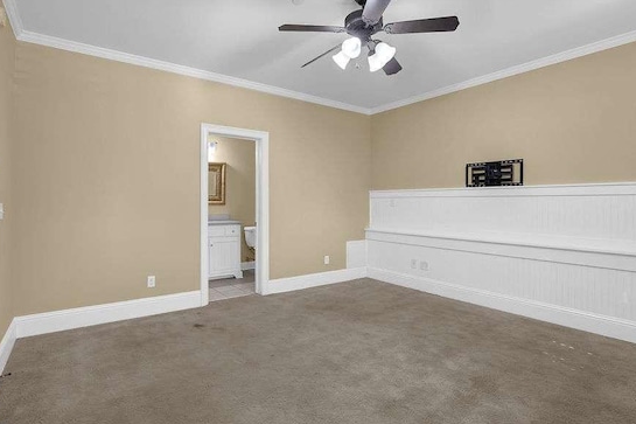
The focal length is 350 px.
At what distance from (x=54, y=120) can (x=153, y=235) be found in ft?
4.82

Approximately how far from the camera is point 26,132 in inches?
124

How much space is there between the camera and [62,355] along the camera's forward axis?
9.30ft

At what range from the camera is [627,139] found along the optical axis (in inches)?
135

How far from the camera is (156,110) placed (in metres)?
3.87

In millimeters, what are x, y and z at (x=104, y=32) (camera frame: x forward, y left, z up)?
(3148, 1982, 1668)

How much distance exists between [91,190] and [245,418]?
275 cm

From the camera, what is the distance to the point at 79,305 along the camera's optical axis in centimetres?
346

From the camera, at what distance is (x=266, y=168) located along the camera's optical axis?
15.7ft

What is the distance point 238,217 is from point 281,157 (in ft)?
6.58

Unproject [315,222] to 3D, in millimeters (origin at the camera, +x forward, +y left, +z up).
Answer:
(5319, 43, -151)

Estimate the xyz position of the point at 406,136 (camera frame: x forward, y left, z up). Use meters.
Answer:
(5.42, -1.35, 1.17)

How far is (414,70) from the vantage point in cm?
420

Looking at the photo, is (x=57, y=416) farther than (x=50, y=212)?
No

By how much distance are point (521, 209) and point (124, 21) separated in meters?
4.51

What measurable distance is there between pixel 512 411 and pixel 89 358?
3.07 meters

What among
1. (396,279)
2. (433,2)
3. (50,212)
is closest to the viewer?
(433,2)

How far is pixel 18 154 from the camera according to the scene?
313 centimetres

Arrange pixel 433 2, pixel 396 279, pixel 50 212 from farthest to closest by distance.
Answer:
pixel 396 279
pixel 50 212
pixel 433 2

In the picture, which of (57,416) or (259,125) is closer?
(57,416)

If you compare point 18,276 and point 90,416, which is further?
point 18,276

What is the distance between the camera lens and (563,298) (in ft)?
12.3

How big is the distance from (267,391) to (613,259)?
10.9 feet
